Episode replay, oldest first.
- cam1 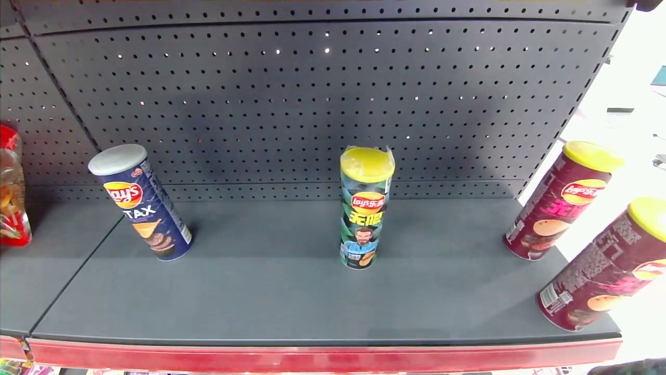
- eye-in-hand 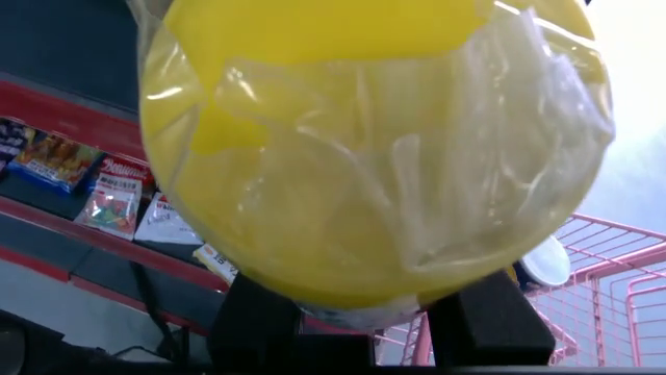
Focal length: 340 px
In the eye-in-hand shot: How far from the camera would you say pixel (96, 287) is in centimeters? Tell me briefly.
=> Around 102.6 cm.
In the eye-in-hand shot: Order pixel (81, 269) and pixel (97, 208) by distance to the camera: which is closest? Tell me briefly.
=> Should be pixel (97, 208).
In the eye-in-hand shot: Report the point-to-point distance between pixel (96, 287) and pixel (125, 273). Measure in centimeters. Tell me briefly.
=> Best guess: 9.5 cm.
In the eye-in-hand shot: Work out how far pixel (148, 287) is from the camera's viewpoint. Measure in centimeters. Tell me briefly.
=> It's about 101.3 cm away.
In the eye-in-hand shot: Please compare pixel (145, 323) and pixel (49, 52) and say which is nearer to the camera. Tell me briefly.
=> Closer: pixel (49, 52)
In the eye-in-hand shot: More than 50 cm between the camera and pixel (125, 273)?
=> yes
